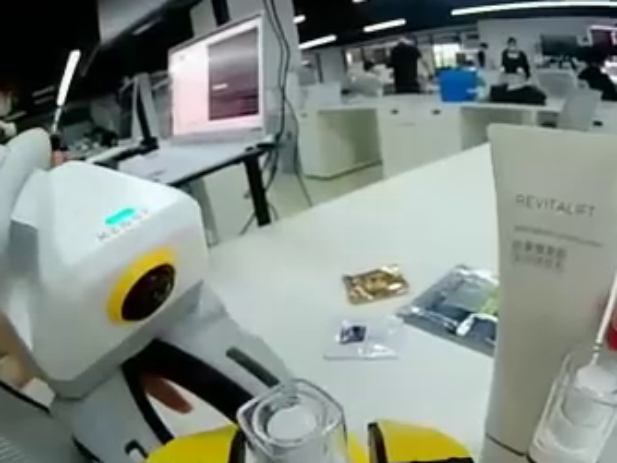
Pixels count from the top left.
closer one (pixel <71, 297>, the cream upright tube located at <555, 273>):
Pixel <71, 297>.
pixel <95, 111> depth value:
392 centimeters.
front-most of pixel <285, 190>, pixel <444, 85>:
Pixel <444, 85>.
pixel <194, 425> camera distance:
26 centimeters.
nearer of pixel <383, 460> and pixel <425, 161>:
Pixel <383, 460>.
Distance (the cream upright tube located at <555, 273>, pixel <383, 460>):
10 centimeters.
